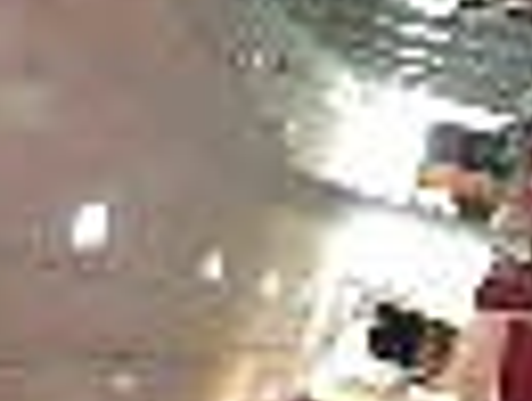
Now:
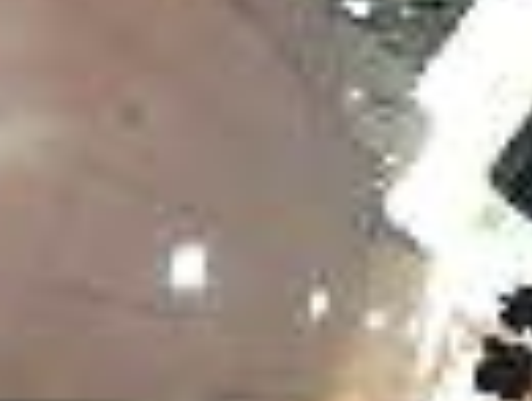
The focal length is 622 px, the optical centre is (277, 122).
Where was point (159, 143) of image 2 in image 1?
[69, 102]
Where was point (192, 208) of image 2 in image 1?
[99, 168]
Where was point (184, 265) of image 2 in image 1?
[89, 224]
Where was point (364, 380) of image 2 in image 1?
[259, 341]
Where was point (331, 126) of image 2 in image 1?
[234, 90]
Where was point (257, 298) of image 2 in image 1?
[159, 258]
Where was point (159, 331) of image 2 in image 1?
[66, 290]
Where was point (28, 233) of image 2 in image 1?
out of view
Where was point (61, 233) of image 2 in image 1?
out of view
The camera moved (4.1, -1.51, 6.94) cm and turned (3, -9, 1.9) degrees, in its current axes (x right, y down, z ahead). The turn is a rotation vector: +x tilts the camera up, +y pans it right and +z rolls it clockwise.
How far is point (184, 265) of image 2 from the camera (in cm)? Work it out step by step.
Same point in image 1: (89, 224)
Lens distortion: too large to triangulate
Depth ≈ 364.7 cm
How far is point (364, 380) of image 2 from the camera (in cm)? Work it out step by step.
Same point in image 1: (259, 341)
Lens distortion: too large to triangulate
Depth ≈ 619.0 cm
